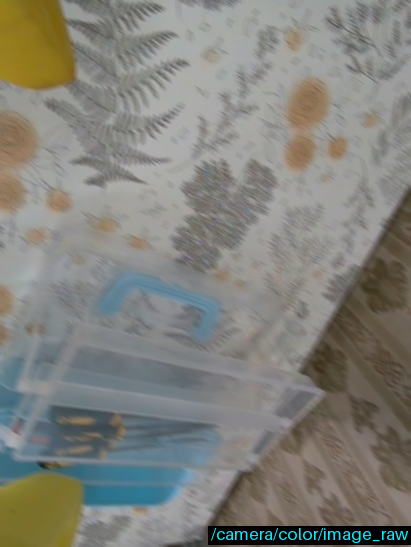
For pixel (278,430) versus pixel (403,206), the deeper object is pixel (403,206).
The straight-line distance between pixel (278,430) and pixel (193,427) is ten centimetres.
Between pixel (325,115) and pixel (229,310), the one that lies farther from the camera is pixel (229,310).
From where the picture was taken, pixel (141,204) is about thirty-three centimetres away.
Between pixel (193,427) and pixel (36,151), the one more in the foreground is pixel (36,151).
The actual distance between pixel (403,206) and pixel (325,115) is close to seventeen centimetres.
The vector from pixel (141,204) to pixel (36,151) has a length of nine centimetres.
